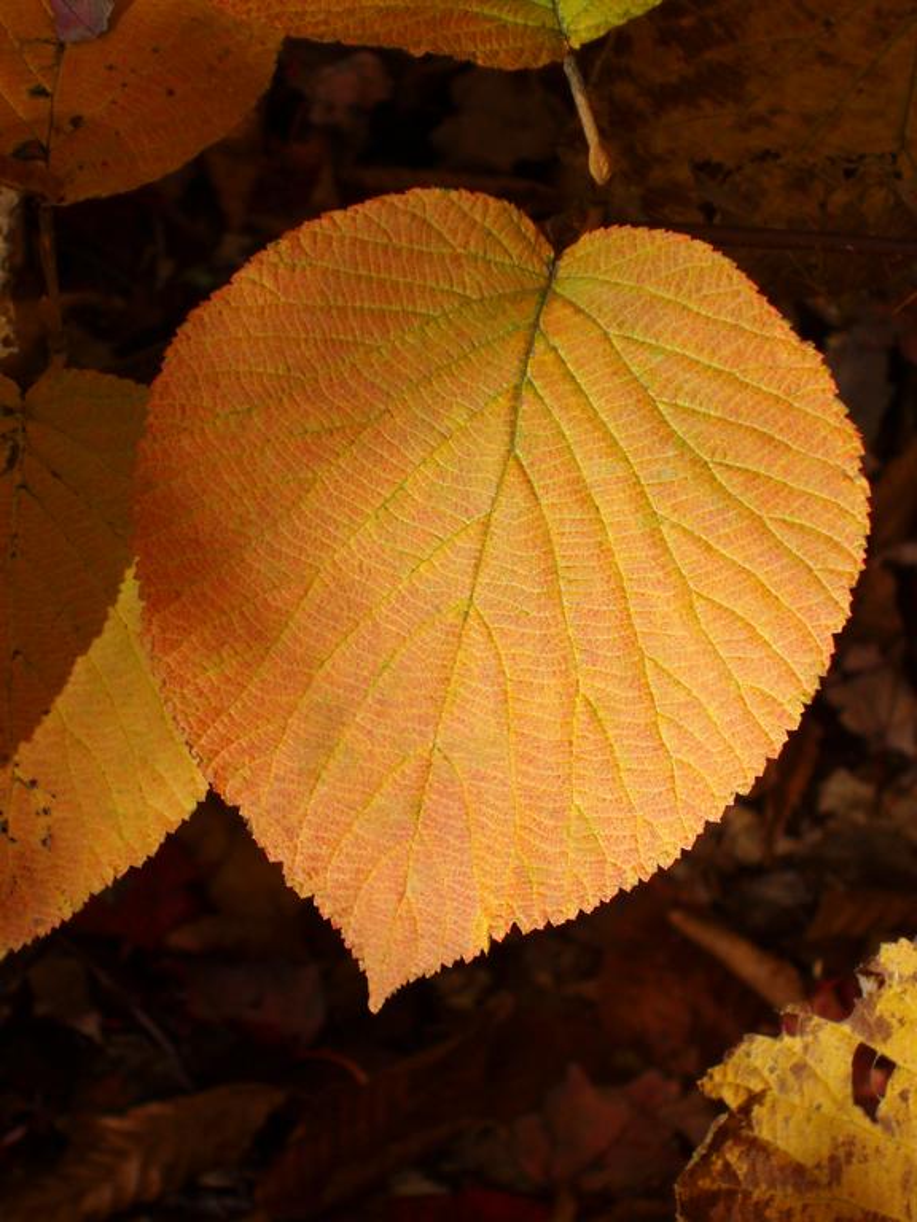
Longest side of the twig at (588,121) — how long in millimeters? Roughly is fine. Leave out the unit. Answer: 24
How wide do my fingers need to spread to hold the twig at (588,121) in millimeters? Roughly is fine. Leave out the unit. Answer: 3
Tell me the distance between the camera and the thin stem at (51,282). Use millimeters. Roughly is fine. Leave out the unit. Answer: 414
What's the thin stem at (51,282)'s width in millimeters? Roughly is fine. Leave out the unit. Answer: 3
